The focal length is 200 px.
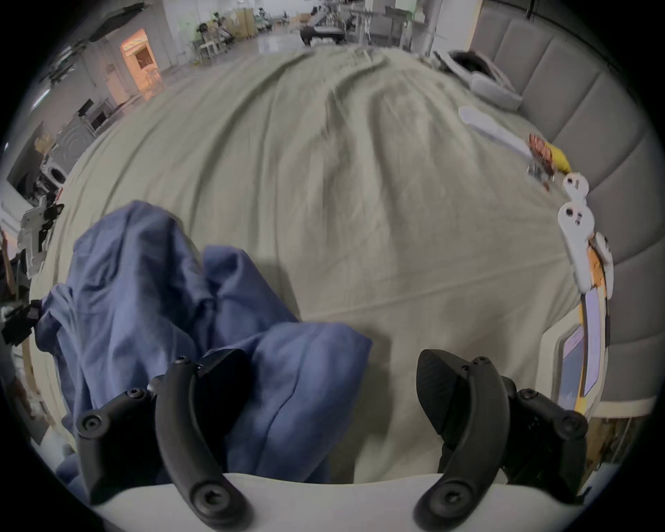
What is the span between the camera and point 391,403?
0.317ft

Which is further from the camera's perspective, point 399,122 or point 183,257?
point 399,122

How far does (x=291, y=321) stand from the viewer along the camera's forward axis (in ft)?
0.37

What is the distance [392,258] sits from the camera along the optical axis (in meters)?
0.12

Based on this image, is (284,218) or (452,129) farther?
(452,129)

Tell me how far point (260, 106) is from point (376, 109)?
0.14 metres

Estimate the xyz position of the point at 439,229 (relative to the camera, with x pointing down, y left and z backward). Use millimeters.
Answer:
(-28, -80, -132)

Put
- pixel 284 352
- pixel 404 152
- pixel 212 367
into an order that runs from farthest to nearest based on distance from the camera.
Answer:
1. pixel 404 152
2. pixel 284 352
3. pixel 212 367

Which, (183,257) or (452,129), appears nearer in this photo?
(183,257)

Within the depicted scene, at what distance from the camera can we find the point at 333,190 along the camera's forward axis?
0.14 m

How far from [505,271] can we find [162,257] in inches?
10.81

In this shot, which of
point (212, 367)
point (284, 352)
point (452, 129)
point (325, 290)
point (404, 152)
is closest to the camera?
point (212, 367)

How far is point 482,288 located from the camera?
0.12 m

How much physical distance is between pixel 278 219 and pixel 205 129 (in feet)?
0.62

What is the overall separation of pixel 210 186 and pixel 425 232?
178 millimetres

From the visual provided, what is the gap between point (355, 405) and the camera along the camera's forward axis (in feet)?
0.32

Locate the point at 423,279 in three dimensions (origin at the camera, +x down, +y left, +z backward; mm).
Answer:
(8, -59, -120)

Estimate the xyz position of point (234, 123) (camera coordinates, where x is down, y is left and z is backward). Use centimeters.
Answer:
(-16.9, 11.6, -17.3)

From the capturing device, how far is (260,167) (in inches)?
5.80

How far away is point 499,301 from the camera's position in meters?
0.12

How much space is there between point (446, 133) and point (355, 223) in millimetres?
180

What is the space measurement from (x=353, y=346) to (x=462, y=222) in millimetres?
127

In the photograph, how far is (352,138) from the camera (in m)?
0.16
